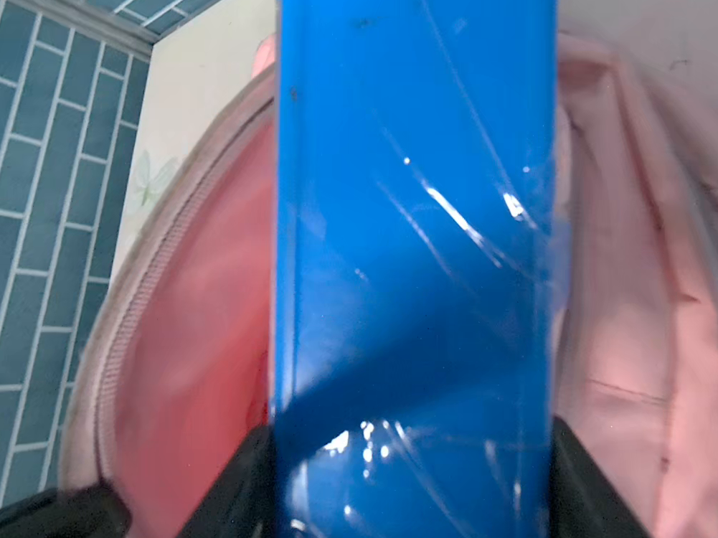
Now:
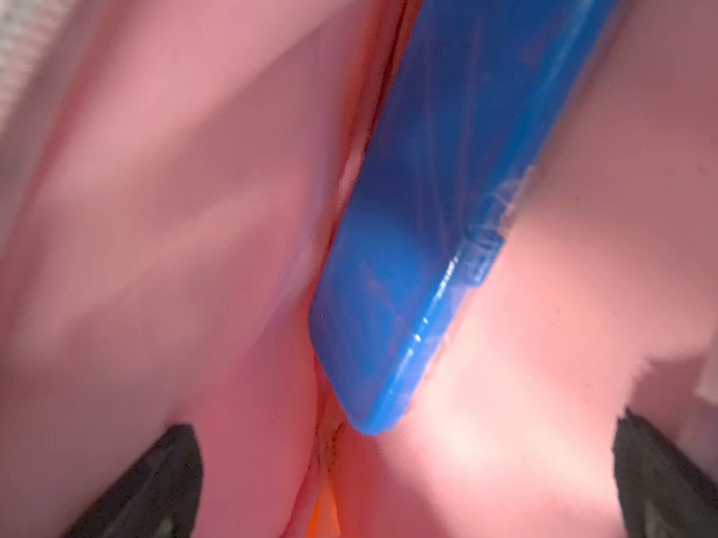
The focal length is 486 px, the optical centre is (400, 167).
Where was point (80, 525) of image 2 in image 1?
on the gripper
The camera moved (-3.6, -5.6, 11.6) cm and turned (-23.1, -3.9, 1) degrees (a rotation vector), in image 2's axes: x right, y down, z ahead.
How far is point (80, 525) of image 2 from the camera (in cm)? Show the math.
Match in image 1: it moves with the camera, so can't triangulate
Depth by eye: about 6.9 cm
